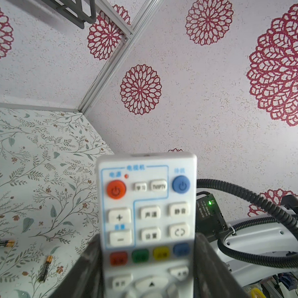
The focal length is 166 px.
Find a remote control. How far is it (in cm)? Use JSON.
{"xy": [148, 201], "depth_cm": 7.8}
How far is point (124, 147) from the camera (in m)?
0.84
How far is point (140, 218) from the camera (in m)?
0.08
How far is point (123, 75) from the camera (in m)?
0.79
